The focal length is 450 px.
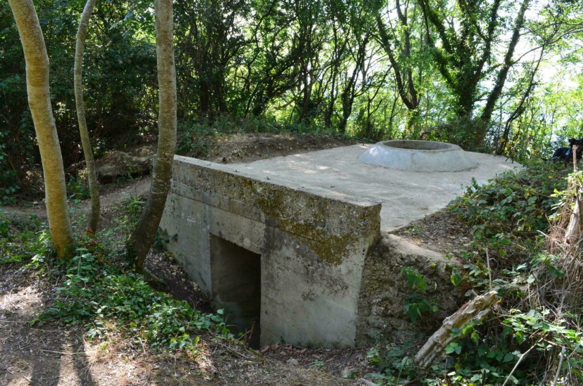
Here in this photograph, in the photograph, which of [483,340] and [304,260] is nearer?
[483,340]

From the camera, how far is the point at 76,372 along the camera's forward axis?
131 inches

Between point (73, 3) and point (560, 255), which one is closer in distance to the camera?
point (560, 255)

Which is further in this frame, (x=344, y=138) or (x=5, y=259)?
(x=344, y=138)

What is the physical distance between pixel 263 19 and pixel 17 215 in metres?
8.10

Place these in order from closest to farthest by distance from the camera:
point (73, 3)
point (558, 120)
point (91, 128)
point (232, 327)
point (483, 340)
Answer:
point (483, 340), point (232, 327), point (73, 3), point (91, 128), point (558, 120)

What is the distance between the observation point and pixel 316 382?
373 centimetres

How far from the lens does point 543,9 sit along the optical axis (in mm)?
12086

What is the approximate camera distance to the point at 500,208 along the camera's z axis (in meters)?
4.86

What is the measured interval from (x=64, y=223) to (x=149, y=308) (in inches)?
52.0

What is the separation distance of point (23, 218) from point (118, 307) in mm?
4186

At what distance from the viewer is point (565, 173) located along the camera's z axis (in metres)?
5.68

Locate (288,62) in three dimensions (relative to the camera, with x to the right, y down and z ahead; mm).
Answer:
(-91, -3774, 13164)

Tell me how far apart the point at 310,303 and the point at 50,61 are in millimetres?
7810

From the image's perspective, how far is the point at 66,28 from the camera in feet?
30.8

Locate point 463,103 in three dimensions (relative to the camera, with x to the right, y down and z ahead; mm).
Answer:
(5121, -2667, 13492)

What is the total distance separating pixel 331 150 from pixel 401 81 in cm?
738

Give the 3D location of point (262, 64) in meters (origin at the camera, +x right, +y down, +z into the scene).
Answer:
(-0.85, -3.72, 13.16)

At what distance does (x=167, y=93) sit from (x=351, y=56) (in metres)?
10.2

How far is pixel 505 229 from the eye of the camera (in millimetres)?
4617

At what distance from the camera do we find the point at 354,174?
718cm

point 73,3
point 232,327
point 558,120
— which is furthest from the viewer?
point 558,120

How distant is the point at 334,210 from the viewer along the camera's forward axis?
14.9ft
